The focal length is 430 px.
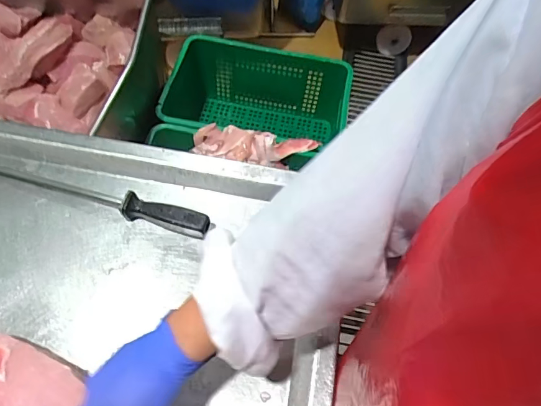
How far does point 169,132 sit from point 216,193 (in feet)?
1.872

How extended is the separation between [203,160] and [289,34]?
1812mm

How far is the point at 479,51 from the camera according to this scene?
23.6 centimetres

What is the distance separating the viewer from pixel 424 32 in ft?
7.839

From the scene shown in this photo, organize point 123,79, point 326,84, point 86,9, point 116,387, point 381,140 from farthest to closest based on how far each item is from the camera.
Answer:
point 326,84 > point 86,9 > point 123,79 > point 116,387 > point 381,140

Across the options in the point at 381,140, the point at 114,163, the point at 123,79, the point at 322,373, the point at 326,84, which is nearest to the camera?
the point at 381,140

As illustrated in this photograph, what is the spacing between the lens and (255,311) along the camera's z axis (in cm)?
36.4

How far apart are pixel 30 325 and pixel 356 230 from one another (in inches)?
18.02

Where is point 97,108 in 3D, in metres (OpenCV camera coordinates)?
(-0.446, -0.243, 1.112)

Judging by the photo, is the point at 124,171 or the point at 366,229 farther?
the point at 124,171

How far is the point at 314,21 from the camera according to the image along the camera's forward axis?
7.893ft

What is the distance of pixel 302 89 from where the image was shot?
148.7cm

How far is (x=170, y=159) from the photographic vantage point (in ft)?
2.109

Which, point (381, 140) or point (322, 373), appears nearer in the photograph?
point (381, 140)

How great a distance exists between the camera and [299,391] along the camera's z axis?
50.3cm

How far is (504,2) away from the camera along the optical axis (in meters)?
0.230

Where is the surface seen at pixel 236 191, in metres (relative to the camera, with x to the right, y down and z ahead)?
(-0.051, -0.016, 0.641)

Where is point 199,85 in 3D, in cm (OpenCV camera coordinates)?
(-23.9, -39.5, 146.1)

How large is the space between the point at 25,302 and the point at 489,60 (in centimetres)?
58.1

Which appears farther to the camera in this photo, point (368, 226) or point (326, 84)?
point (326, 84)

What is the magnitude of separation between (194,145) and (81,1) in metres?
0.523

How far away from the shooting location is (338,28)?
223.6 cm

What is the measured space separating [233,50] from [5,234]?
966 mm
